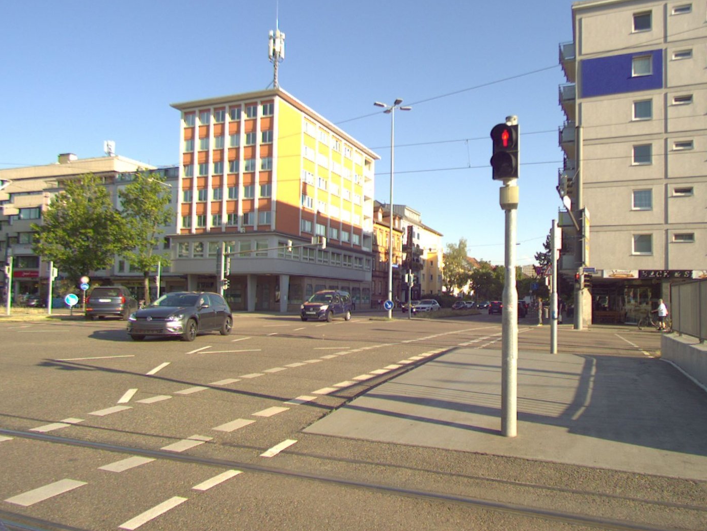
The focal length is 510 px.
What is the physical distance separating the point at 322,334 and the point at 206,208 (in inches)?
1599

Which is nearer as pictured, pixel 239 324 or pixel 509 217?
pixel 509 217

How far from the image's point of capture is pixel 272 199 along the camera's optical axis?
5374 cm

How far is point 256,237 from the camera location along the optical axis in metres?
53.8

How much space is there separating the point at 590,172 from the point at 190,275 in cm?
4236

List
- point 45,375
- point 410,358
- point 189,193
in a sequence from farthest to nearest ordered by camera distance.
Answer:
1. point 189,193
2. point 410,358
3. point 45,375

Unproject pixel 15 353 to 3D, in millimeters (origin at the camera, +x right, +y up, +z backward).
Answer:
(-8167, -2065, -12947)

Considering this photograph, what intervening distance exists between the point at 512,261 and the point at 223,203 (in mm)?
53902

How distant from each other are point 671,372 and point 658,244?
2516 cm

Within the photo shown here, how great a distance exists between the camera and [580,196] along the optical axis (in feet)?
94.1

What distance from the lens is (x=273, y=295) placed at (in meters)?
60.5

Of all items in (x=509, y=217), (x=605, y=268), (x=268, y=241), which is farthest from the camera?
(x=268, y=241)

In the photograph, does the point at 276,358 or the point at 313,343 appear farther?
the point at 313,343

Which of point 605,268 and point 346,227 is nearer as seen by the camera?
point 605,268

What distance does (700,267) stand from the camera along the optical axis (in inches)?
1148

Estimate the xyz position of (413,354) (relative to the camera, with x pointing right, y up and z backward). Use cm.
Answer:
(150, -216, -1258)

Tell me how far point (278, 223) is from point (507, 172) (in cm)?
5005

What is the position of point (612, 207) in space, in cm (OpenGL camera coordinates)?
(1657, 363, -3150)

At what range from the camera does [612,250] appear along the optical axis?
103ft

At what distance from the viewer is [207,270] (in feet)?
184

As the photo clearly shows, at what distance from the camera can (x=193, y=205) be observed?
191 ft

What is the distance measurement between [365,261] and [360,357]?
2421 inches

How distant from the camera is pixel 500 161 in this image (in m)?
5.17
